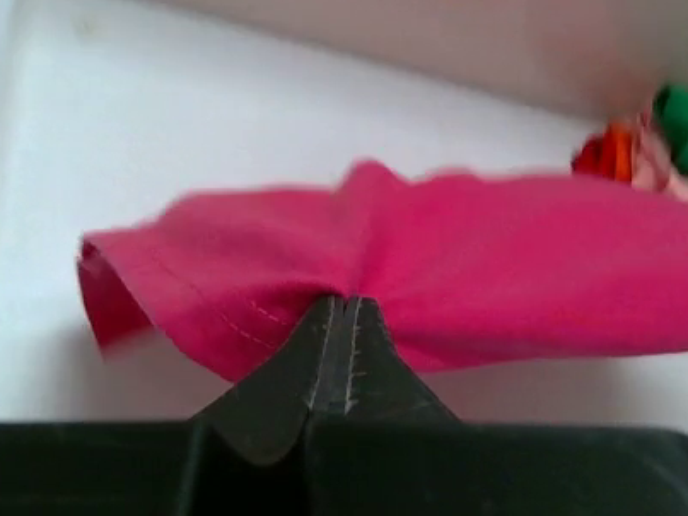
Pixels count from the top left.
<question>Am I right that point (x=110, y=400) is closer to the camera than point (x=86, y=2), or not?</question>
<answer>Yes</answer>
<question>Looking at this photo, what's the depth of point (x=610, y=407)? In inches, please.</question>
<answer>27.2 inches</answer>
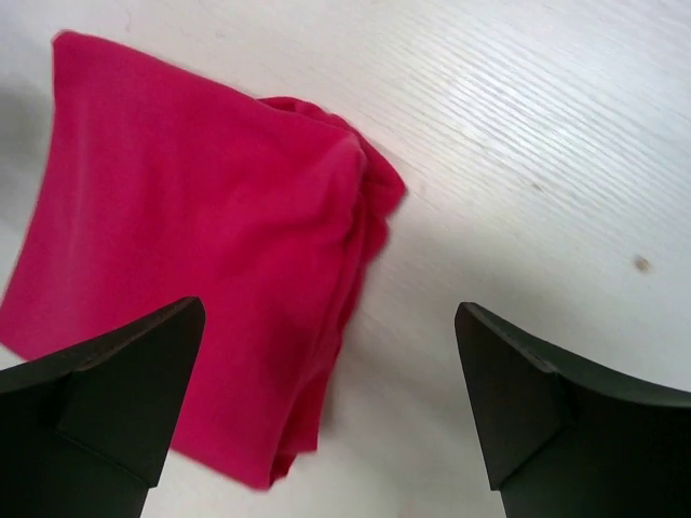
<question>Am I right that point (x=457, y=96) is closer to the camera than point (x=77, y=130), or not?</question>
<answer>Yes</answer>
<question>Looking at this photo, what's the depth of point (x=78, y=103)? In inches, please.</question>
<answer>10.1 inches</answer>
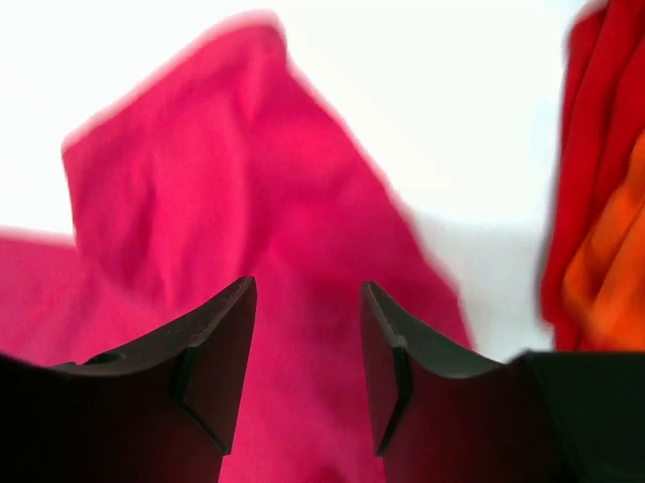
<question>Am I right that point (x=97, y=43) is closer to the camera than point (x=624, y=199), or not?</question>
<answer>No</answer>
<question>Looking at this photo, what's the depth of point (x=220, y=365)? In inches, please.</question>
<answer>4.0 inches</answer>
